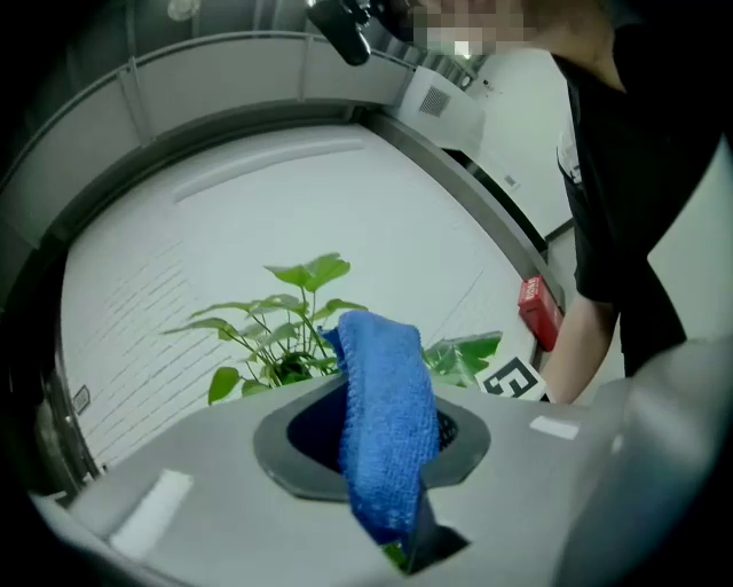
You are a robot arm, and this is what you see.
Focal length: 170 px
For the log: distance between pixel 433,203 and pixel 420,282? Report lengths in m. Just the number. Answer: 1.02
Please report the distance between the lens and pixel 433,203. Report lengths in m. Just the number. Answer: 1.55
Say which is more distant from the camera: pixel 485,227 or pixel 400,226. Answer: pixel 485,227
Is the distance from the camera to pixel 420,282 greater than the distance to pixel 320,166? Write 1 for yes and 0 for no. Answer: 0
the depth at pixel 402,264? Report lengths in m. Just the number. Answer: 1.06
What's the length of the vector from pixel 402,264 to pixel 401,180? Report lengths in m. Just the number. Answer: 1.12
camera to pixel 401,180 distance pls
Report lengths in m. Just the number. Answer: 1.60
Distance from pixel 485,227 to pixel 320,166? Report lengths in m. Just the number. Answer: 1.73
